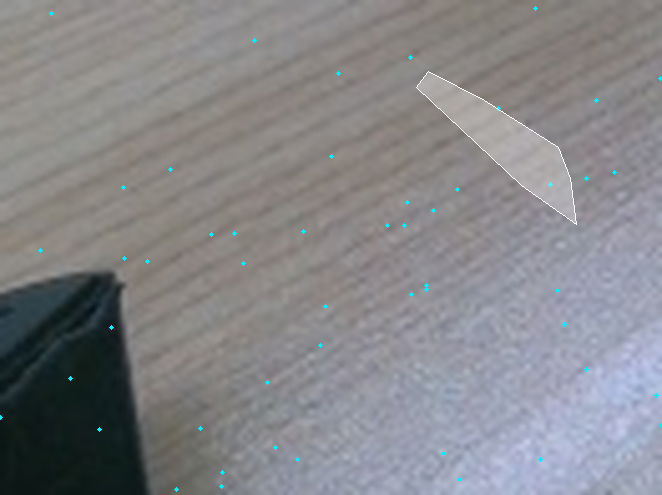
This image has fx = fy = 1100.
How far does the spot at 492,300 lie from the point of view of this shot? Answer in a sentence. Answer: The z-distance from the camera to the spot at 492,300 is 4.2 inches.
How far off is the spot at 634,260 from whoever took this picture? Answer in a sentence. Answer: In this image, the depth of the spot at 634,260 is roughly 4.2 inches.
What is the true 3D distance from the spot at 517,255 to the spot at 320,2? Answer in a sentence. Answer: The Euclidean distance from the spot at 517,255 to the spot at 320,2 measures 1.5 inches.
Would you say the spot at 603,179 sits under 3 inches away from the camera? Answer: no
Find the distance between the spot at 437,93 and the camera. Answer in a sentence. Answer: The spot at 437,93 lies at roughly 4.7 inches from the camera.
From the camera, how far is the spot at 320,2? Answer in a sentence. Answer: Looking through the camera, the spot at 320,2 is about 5.0 inches away.
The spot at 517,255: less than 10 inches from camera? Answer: yes
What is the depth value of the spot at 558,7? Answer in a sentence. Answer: The spot at 558,7 is at a depth of 4.8 inches.
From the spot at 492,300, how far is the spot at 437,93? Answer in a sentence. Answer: The Euclidean distance from the spot at 492,300 to the spot at 437,93 measures 1.0 inches.
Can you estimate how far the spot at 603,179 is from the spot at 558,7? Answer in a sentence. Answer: From the spot at 558,7 to the spot at 603,179 it is 0.9 inches.
